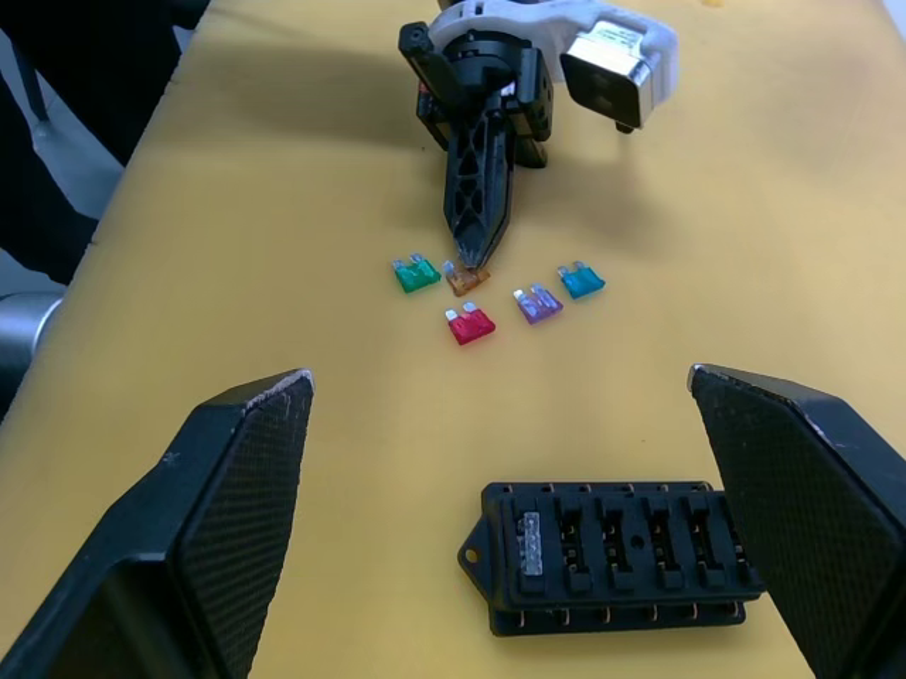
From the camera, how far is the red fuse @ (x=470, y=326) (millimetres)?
Around 243mm.
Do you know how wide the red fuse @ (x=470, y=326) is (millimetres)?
17mm, roughly.
